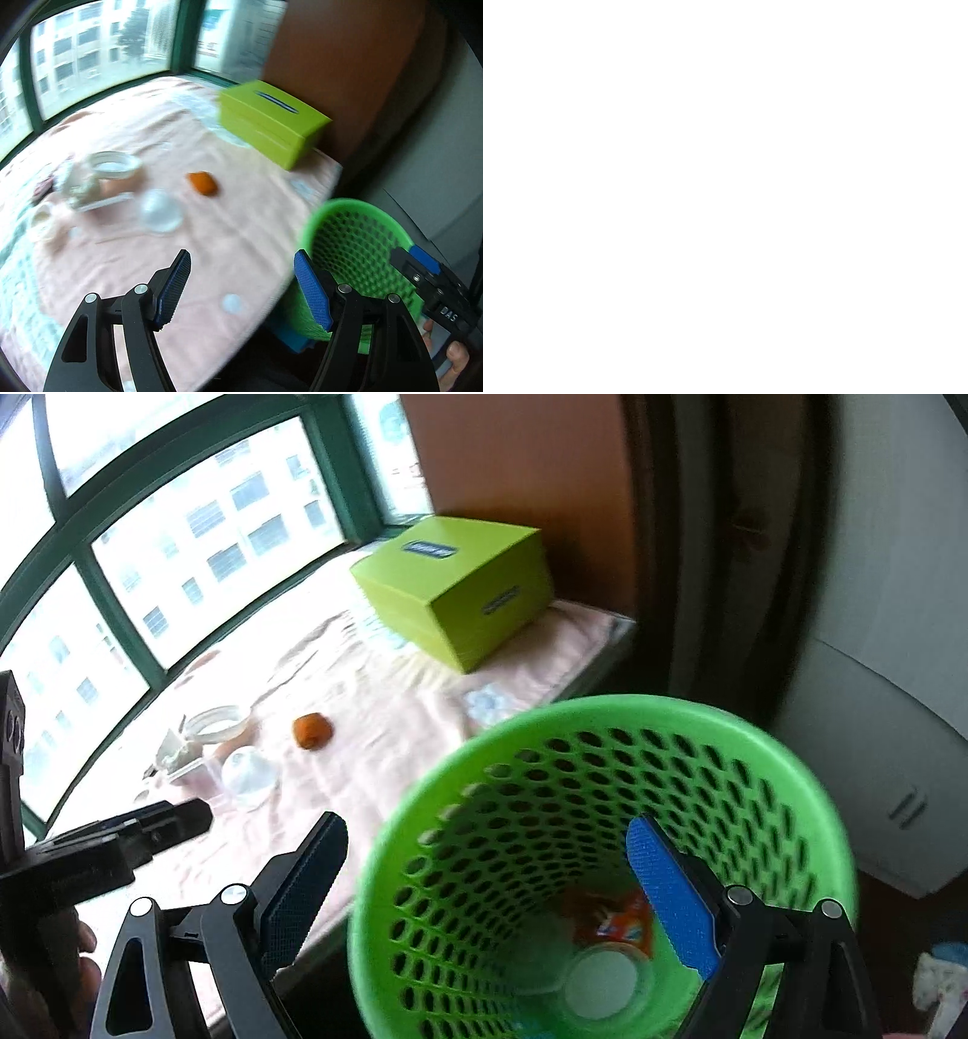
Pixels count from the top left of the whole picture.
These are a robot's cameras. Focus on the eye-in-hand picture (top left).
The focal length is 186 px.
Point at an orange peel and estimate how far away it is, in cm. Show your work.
Location: (202, 182)
Edges: (196, 172), (213, 196)
Span in pixels = √((213 − 196)² + (196 − 172)²) = 29 px
Real span ≈ 4.7 cm
Depth = focal length × real span ÷ span in pixels = 186 × 4.7 ÷ 29 = 30.1 cm
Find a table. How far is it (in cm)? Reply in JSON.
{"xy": [241, 241], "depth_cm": 24.8}
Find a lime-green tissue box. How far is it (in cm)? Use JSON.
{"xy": [271, 124], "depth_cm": 30.6}
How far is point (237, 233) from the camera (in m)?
0.25
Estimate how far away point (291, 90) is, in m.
0.38
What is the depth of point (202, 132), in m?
0.38
